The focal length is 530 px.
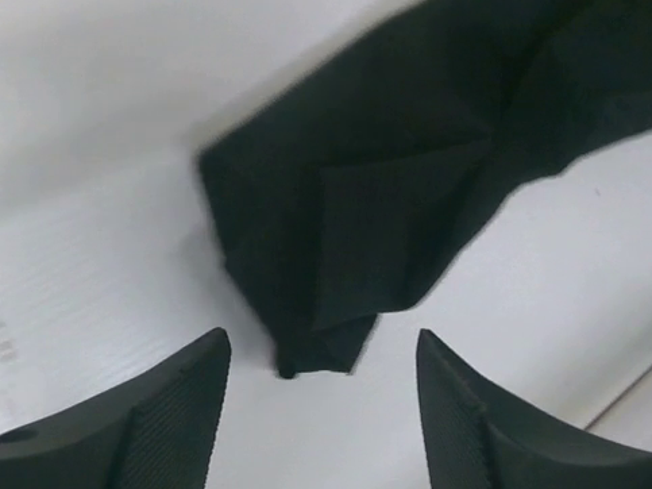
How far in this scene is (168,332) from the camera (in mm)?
241

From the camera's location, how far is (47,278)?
0.214 meters

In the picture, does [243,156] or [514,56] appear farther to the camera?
[514,56]

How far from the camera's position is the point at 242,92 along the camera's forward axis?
0.240 m

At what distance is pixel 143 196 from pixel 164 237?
0.019 m

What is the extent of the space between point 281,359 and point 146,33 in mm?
154

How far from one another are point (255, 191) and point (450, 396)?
0.159 metres

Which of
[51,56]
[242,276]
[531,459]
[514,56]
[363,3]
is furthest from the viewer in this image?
[514,56]

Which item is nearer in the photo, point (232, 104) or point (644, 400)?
point (232, 104)

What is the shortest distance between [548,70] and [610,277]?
0.191m

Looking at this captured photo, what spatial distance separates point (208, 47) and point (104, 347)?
13.6 centimetres

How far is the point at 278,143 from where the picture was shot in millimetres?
242

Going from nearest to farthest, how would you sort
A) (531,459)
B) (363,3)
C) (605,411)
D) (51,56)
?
(531,459) → (51,56) → (363,3) → (605,411)

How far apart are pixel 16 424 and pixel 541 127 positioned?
30.1 cm

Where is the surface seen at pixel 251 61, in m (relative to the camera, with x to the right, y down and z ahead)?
(-0.033, -0.080, 0.239)

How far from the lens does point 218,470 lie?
0.873 feet

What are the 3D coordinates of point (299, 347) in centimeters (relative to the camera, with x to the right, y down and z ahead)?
(-1.3, 5.0, 25.5)

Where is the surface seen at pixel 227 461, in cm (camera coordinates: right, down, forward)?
(-5.1, 11.2, 26.8)

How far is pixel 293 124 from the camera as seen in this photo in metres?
0.245

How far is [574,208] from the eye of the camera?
367 mm

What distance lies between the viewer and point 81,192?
0.215 meters

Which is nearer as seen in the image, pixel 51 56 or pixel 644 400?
pixel 51 56

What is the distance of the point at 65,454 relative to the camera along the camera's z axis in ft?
0.209
